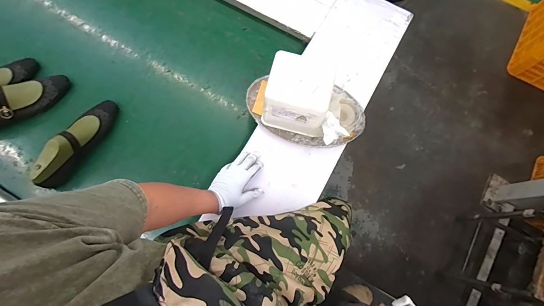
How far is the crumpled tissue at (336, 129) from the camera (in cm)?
69.4
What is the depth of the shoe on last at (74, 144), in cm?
77.8
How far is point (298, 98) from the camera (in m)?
0.651
